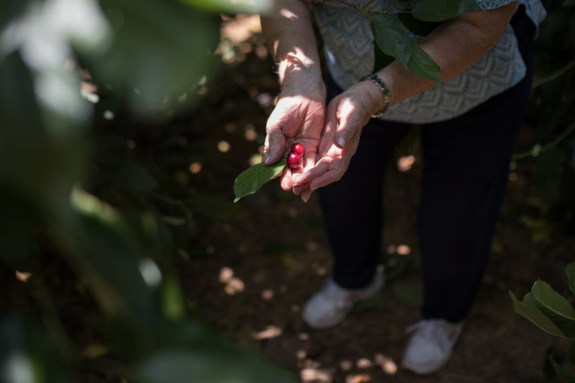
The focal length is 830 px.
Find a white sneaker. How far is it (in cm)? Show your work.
Position in the image: (336, 302)
Edge pixels: (303, 319), (383, 279)
Size in pixels = √((383 - 303)² + (319 - 279)²) = 89 px
Actual size ≈ 20.8 cm
Distance = focal length · actual size / size in pixels = 830 · 20.8 / 89 = 194.0 cm
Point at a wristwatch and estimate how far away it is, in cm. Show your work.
Position in the image: (383, 90)
Edge pixels: (373, 73), (385, 114)
Size in pixels = √((385 - 373)² + (114 - 73)²) = 43 px
Actual size ≈ 6.9 cm
Distance = focal length · actual size / size in pixels = 830 · 6.9 / 43 = 133.2 cm
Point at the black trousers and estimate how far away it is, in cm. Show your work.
Position in the image: (442, 195)
Edge pixels: (360, 287), (532, 25)
Size in pixels = √((532 - 360)² + (287 - 25)²) = 313 px
Actual size ≈ 62.8 cm
Distance = focal length · actual size / size in pixels = 830 · 62.8 / 313 = 166.5 cm
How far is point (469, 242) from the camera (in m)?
1.66
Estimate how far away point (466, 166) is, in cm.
156.2
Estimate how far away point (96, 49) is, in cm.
75.6
